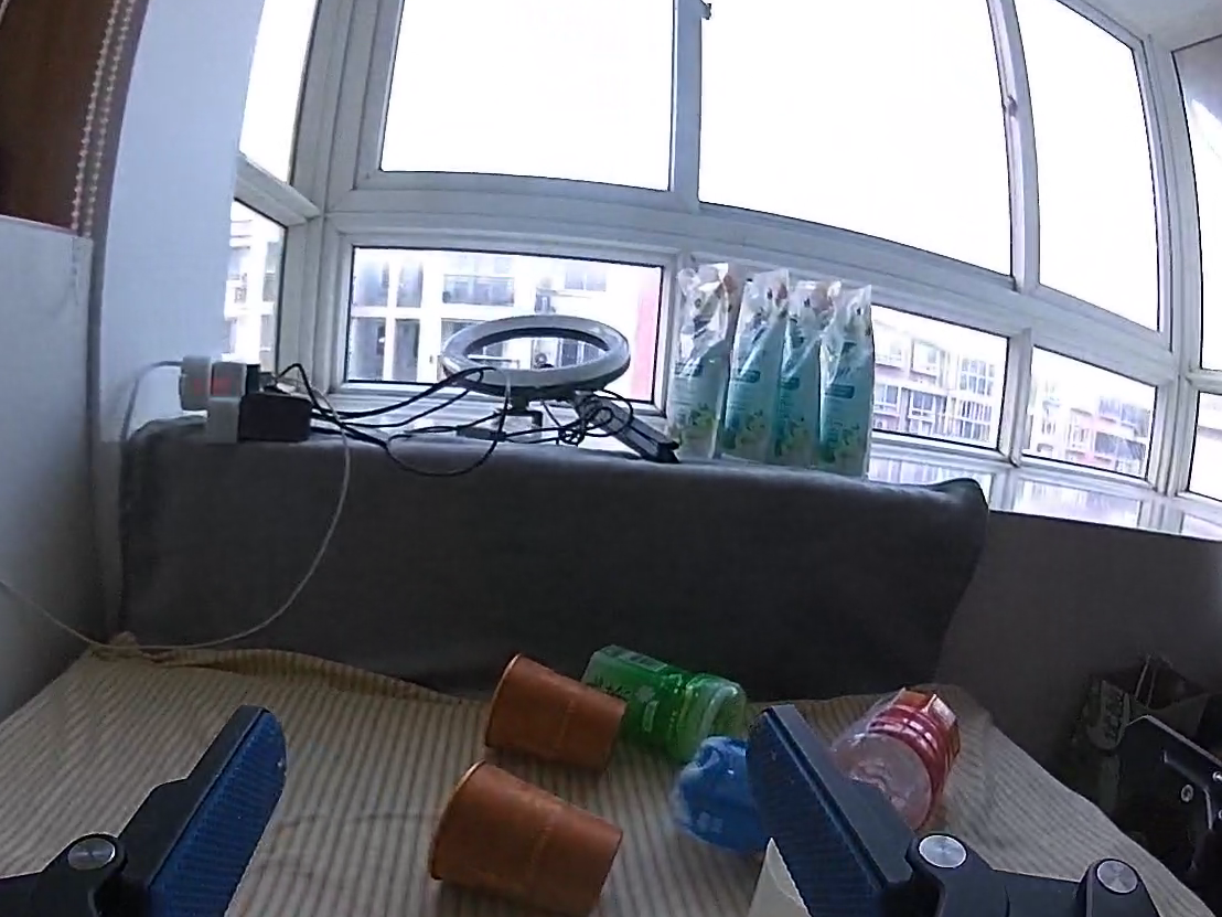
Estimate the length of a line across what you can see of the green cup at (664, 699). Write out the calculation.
Physical span ≈ 6.4 cm
Opposite edges: (650, 751), (674, 666)
Span in pixels = sqrt((674 - 650)^2 + (751 - 666)^2) = 88 px
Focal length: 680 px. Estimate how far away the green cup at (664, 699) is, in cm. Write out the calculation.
Depth = focal length * physical span / span in pixels = 680 * 6.4 / 88 = 49.5 cm
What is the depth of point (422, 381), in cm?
135.1
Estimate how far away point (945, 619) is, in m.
0.595
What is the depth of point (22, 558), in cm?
47.3
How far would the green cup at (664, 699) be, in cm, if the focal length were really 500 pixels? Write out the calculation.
Depth = focal length * physical span / span in pixels = 500 * 6.4 / 88 = 36.4 cm
